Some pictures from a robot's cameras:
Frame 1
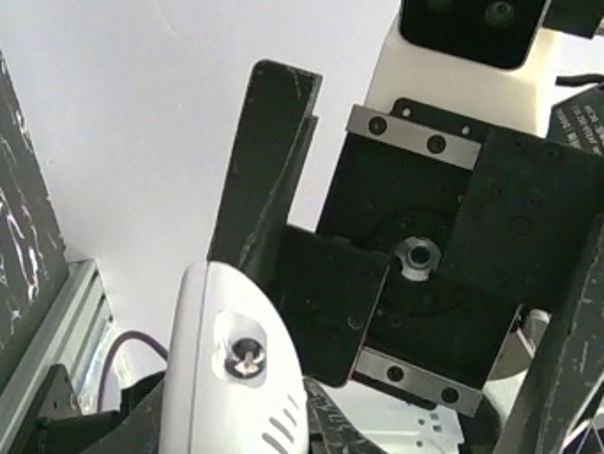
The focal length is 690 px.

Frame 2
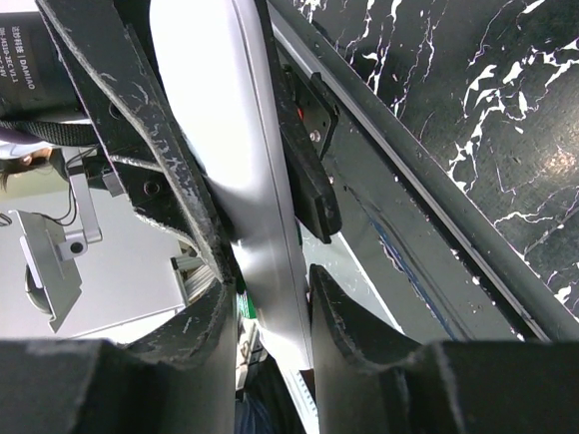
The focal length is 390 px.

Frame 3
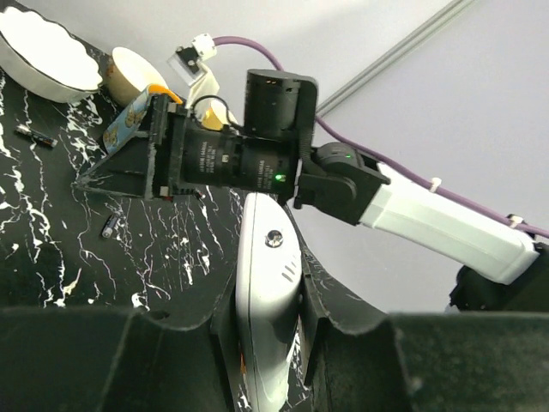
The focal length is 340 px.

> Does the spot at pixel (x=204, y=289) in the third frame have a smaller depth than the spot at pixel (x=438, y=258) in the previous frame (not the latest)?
yes
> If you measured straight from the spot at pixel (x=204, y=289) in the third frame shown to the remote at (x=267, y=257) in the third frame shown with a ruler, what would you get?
1.9 centimetres
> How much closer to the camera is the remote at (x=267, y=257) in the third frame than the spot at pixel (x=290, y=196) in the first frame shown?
12.7 centimetres
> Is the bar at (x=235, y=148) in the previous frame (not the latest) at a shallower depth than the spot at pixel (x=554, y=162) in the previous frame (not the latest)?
yes
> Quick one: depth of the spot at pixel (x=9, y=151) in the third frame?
37.8 centimetres
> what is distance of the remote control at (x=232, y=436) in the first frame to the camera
8.0 centimetres
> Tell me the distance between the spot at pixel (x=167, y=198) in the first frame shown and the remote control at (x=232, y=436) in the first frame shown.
68.2 centimetres
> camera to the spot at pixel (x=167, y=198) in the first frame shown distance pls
74.6 centimetres
